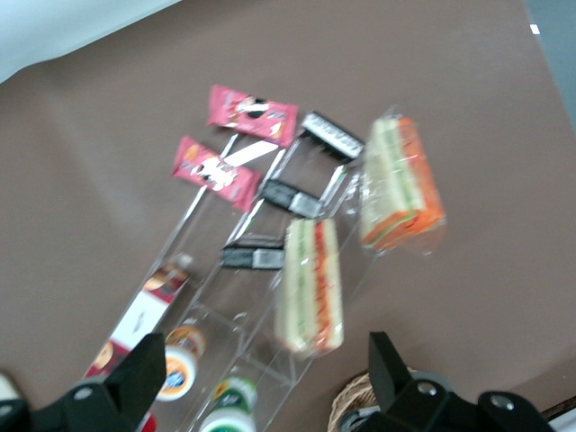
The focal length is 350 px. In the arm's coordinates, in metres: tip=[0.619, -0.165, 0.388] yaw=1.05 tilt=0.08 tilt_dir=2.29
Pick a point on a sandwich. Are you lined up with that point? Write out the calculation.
Sandwich: pixel (310, 283)
Spot straight below the gripper: (279, 251)
Offset right in the picture ≈ 0.031 m
Offset up in the picture ≈ -0.022 m
Picture right, in the arm's axes = (cos(yaw), sin(yaw)) = (cos(1.05), sin(1.05)) = (0.498, 0.867)
Picture up, in the arm's axes = (-sin(yaw), cos(yaw)) = (-0.867, 0.498)
Move = offset right × picture right + offset up × picture up = 0.031 × (0.498, 0.867) + (-0.022) × (-0.867, 0.498) = (0.035, 0.016) m
New position = tip + move = (0.619, -0.165) + (0.035, 0.016) = (0.654, -0.149) m
Length of the move = √(0.035² + 0.016²) = 0.038 m
Lined up (within 0.02 m)? 0.038 ≥ 0.02, so no
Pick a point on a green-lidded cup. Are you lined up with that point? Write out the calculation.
Green-lidded cup: pixel (229, 405)
Spot straight below the gripper: (279, 251)
Offset right in the picture ≈ -0.053 m
Offset up in the picture ≈ -0.148 m
Picture right, in the arm's axes = (cos(yaw), sin(yaw)) = (cos(1.05), sin(1.05)) = (0.498, 0.867)
Picture up, in the arm's axes = (-sin(yaw), cos(yaw)) = (-0.867, 0.498)
Move = offset right × picture right + offset up × picture up = -0.053 × (0.498, 0.867) + (-0.148) × (-0.867, 0.498) = (0.102, -0.120) m
New position = tip + move = (0.619, -0.165) + (0.102, -0.120) = (0.721, -0.285) m
Length of the move = √(0.102² + (-0.120)²) = 0.157 m
Lined up (within 0.02 m)? 0.157 ≥ 0.02, so no
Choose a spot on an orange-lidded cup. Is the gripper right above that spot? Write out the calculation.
Orange-lidded cup: pixel (180, 364)
Spot straight below the gripper: (279, 251)
Offset right in the picture ≈ -0.112 m
Offset up in the picture ≈ -0.120 m
Picture right, in the arm's axes = (cos(yaw), sin(yaw)) = (cos(1.05), sin(1.05)) = (0.498, 0.867)
Picture up, in the arm's axes = (-sin(yaw), cos(yaw)) = (-0.867, 0.498)
Move = offset right × picture right + offset up × picture up = -0.112 × (0.498, 0.867) + (-0.120) × (-0.867, 0.498) = (0.048, -0.157) m
New position = tip + move = (0.619, -0.165) + (0.048, -0.157) = (0.667, -0.322) m
Length of the move = √(0.048² + (-0.157)²) = 0.164 m
Lined up (within 0.02 m)? 0.164 ≥ 0.02, so no
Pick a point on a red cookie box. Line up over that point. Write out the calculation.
Red cookie box: pixel (145, 310)
Spot straight below the gripper: (279, 251)
Offset right in the picture ≈ -0.172 m
Offset up in the picture ≈ -0.076 m
Picture right, in the arm's axes = (cos(yaw), sin(yaw)) = (cos(1.05), sin(1.05)) = (0.498, 0.867)
Picture up, in the arm's axes = (-sin(yaw), cos(yaw)) = (-0.867, 0.498)
Move = offset right × picture right + offset up × picture up = -0.172 × (0.498, 0.867) + (-0.076) × (-0.867, 0.498) = (-0.020, -0.187) m
New position = tip + move = (0.619, -0.165) + (-0.020, -0.187) = (0.599, -0.352) m
Length of the move = √((-0.020)² + (-0.187)²) = 0.188 m
Lined up already (within 0.02 m)? 0.188 ≥ 0.02, so no
